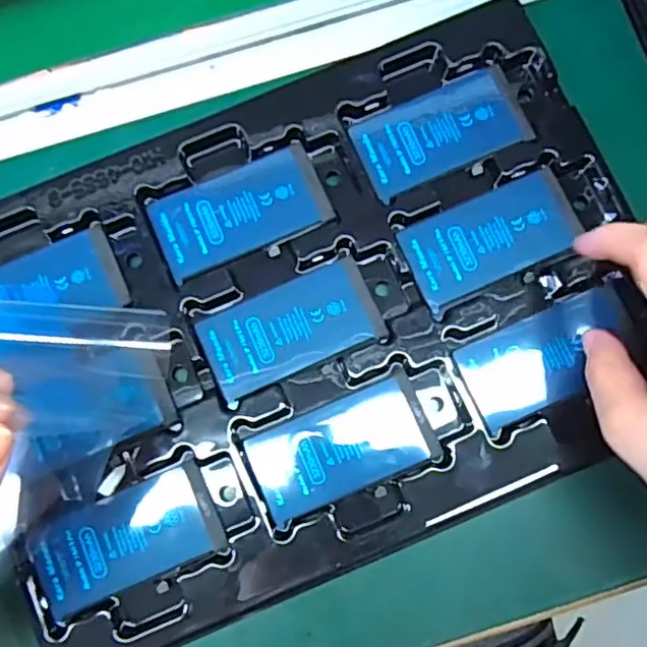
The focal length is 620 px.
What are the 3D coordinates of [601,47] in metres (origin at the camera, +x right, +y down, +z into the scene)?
(0.151, -0.150, 0.354)

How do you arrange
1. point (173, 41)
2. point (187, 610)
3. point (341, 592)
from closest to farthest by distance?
point (187, 610), point (341, 592), point (173, 41)

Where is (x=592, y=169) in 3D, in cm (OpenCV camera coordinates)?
(13.3, -7.6, 31.9)

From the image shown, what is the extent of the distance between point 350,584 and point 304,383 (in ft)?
0.330

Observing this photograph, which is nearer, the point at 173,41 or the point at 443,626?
the point at 443,626

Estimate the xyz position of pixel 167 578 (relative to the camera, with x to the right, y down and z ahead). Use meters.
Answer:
(-0.072, 0.118, 0.276)

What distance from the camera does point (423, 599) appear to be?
29.3cm

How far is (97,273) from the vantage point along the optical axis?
0.304m

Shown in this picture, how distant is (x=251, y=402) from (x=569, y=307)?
0.527ft

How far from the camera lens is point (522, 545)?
30.2 centimetres

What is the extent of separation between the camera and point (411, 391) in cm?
29.6

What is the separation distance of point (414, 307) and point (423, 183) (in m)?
0.063

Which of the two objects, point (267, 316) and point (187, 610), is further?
point (267, 316)

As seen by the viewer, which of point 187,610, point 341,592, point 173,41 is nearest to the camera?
point 187,610

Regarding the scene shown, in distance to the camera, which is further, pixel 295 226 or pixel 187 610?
pixel 295 226

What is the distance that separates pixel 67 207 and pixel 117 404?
100mm

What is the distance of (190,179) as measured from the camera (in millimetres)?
315

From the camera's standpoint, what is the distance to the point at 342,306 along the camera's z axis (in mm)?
303

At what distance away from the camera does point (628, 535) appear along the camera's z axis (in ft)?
0.984

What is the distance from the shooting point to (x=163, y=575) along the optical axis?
277 mm

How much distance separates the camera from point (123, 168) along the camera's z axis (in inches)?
12.20

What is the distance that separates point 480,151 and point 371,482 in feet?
0.566

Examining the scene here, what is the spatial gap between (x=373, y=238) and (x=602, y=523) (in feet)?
0.590
